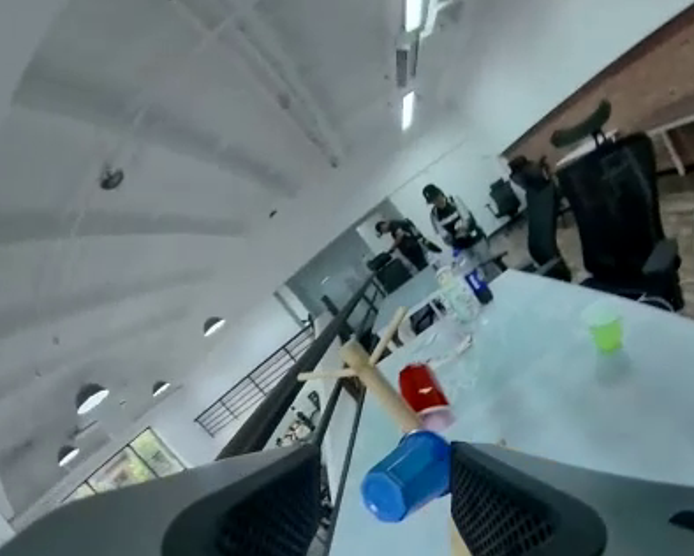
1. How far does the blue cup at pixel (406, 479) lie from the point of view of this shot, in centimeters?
7.5 centimeters
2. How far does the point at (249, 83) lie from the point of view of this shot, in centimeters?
272.7 centimeters
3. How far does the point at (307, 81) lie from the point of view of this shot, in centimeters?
322.3 centimeters
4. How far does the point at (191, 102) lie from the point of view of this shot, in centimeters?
245.6 centimeters
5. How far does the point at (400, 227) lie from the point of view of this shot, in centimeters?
421.9 centimeters
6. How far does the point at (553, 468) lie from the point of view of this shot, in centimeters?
4.7 centimeters
